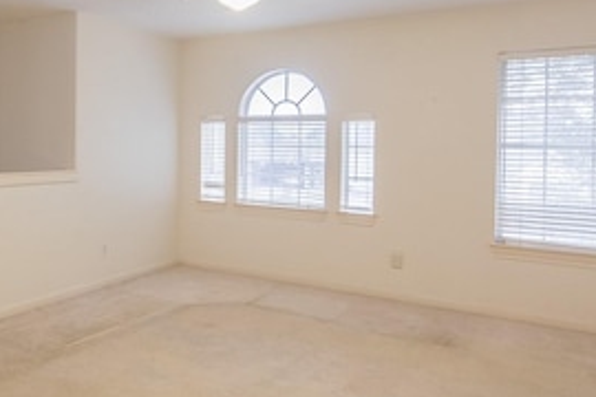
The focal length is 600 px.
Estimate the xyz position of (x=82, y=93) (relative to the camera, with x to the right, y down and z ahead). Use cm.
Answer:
(-183, -89, 477)

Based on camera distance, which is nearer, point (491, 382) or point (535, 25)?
point (491, 382)

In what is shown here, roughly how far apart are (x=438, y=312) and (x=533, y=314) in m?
0.64

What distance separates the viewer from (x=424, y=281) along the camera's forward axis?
539cm

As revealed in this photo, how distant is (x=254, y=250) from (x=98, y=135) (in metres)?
1.93

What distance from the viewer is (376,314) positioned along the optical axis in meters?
4.97

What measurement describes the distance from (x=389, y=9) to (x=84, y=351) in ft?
11.5

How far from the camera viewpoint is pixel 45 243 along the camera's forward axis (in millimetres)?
4525

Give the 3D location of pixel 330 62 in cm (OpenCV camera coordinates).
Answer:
(24, -123, 552)

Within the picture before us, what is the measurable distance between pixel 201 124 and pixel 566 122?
122 inches

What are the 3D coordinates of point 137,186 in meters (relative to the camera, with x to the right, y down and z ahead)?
(-1.56, -0.12, 5.60)

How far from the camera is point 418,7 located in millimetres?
4983

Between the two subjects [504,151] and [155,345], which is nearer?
[155,345]

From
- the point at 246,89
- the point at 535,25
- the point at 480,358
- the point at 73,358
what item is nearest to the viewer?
the point at 73,358

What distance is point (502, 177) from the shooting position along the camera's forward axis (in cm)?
514

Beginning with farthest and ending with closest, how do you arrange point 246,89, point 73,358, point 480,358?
point 246,89 > point 480,358 > point 73,358

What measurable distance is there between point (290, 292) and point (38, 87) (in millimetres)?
2864

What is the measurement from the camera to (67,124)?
475 centimetres

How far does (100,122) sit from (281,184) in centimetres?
184

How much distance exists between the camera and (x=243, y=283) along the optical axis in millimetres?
5654

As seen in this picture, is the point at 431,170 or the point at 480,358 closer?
the point at 480,358

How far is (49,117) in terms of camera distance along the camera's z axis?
4.84 metres

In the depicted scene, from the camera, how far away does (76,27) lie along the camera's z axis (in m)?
4.66
